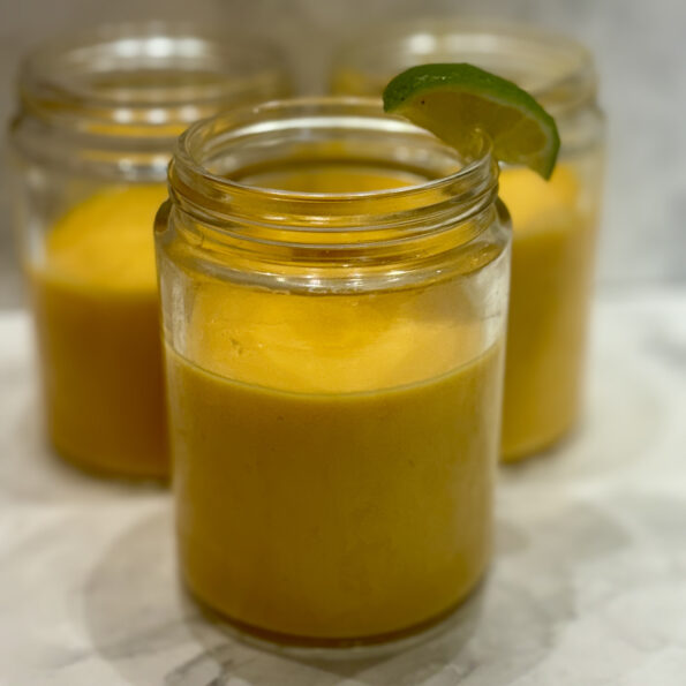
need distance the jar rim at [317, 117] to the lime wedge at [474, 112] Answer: 2 in
